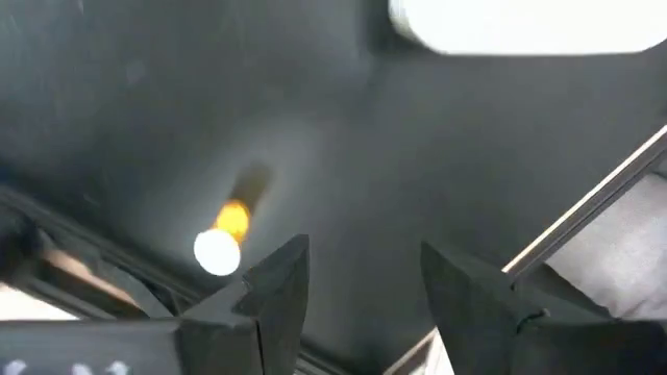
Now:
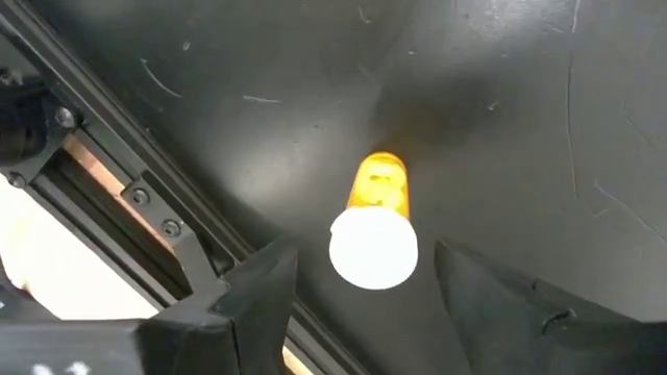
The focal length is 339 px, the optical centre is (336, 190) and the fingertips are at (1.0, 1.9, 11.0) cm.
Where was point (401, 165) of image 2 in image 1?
[243, 206]
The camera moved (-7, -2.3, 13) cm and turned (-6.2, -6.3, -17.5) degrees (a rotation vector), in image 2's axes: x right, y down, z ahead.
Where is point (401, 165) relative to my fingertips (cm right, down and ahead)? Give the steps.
In image 1: (243, 206)
Lens distortion: small
Without the rotation = (243, 206) rotated by (6.2, 6.3, 17.5) degrees = (286, 147)
Shift in x = 286 - 401 = -115 px
Pixels from centre = 286 - 336 = -50 px
Depth = (focal length * move right - pixels from centre * move ahead) / shift = (339 * (-7) - (-50) * 13) / (-115) = (-2373 - (-650)) / (-115) = -1723 / (-115) = 15.0 cm
Right of the camera = (x - centre x) * depth / focal length = (401 - 336) * 15.0 / 339 = 2.9 cm
Down from the camera = (y - centre y) * depth / focal length = (165 - 190) * 15.0 / 339 = -1.1 cm
From the fingertips = (right, down, depth) - fingertips = (2.9, -1.1, 15.0) - (1.0, 1.9, 11.0) = (1.9, -3.0, 4.0) cm
Would closing now pinch that exact spot? no
